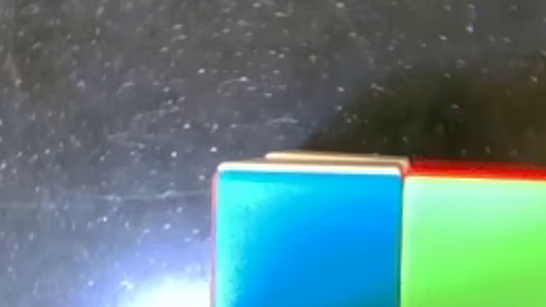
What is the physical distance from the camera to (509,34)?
0.125 meters

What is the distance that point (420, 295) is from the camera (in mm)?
83

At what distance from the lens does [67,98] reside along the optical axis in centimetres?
14.7

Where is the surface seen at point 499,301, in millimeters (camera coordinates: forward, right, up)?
(81, 28, -19)

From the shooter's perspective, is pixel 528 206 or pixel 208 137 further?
pixel 208 137

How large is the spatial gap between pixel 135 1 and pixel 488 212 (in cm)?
9.0

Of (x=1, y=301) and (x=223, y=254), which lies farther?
(x=1, y=301)

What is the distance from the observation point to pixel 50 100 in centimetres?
14.8

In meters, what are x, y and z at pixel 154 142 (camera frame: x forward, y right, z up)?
(0.143, -0.023, 0.002)

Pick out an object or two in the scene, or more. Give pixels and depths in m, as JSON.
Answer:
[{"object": "cube", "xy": [412, 301], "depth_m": 0.083}]

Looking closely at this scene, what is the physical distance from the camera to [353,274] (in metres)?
0.084

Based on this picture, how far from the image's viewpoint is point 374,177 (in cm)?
8.4

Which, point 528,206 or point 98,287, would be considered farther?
point 98,287

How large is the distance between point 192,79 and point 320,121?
0.089 ft

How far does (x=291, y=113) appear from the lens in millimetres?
136

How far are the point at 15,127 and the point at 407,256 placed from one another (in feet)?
0.320

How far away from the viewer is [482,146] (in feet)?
0.417

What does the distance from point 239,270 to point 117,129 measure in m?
0.066
